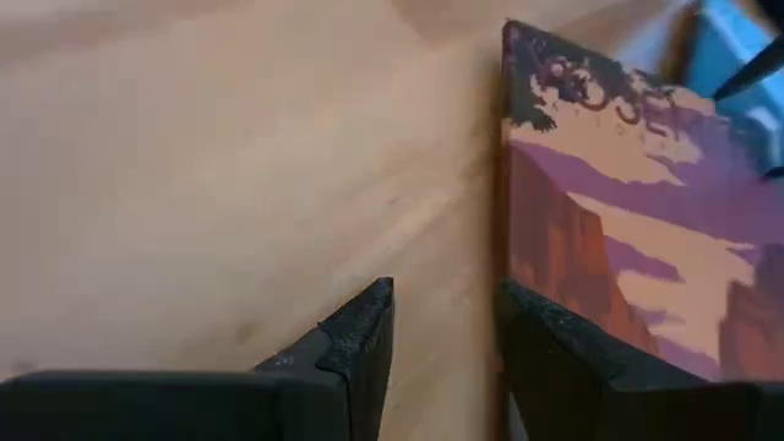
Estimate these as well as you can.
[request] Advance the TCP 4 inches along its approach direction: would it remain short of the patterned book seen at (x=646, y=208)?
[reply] Nope.
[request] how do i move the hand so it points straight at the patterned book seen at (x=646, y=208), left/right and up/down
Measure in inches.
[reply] Right: 3.3 inches, up: 0.4 inches.
